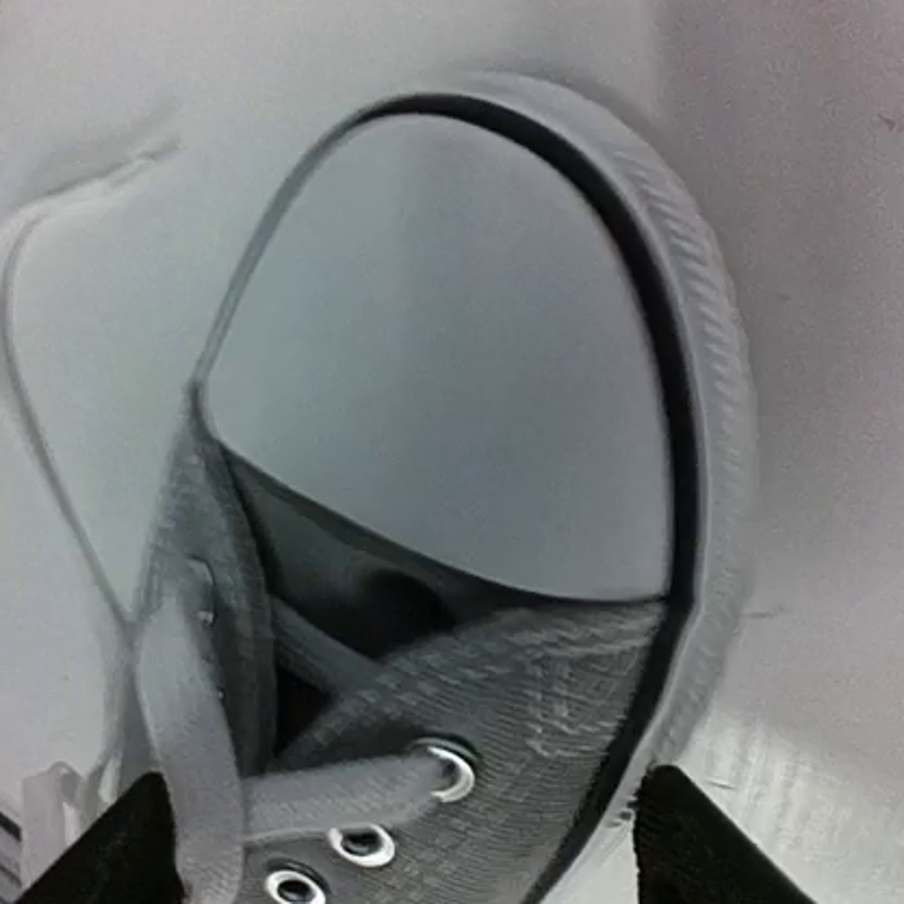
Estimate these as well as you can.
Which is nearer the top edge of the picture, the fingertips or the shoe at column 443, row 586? The shoe at column 443, row 586.
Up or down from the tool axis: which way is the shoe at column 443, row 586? Up.
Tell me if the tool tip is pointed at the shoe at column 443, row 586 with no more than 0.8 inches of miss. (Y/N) N.
